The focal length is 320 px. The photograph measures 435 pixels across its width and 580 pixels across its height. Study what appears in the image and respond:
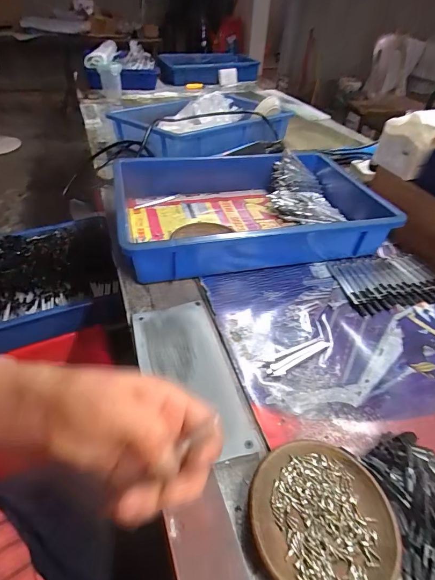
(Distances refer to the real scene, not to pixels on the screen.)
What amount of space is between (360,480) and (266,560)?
10.5 cm

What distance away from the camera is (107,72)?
1.099m

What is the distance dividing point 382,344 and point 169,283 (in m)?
0.296

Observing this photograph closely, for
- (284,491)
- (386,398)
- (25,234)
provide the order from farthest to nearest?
(25,234) > (386,398) > (284,491)

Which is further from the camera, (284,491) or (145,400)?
(284,491)

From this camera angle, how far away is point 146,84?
123.1cm

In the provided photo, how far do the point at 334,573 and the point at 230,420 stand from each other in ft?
0.446

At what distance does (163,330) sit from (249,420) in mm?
145

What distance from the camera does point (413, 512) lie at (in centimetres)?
26.4

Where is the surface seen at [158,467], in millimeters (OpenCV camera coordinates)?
(-36, 107, 193)

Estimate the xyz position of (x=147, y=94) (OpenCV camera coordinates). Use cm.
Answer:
(-26.1, -72.7, 119.2)

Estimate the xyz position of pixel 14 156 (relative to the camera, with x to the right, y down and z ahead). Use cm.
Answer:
(-125.6, -82.4, 197.5)

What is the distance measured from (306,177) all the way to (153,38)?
2.213m

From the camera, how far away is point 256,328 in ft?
1.354

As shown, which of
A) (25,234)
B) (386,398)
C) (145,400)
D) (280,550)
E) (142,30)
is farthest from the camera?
(142,30)

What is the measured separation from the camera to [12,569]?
0.911 feet

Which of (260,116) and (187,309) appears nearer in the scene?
(187,309)

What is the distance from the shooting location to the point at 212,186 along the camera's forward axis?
0.659m

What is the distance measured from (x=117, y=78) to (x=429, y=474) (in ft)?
4.361

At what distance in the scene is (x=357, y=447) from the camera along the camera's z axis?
311mm

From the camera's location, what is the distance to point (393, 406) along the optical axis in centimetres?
34.2

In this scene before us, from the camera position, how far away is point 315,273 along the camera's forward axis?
1.659 ft

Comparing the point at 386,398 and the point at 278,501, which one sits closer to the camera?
the point at 278,501
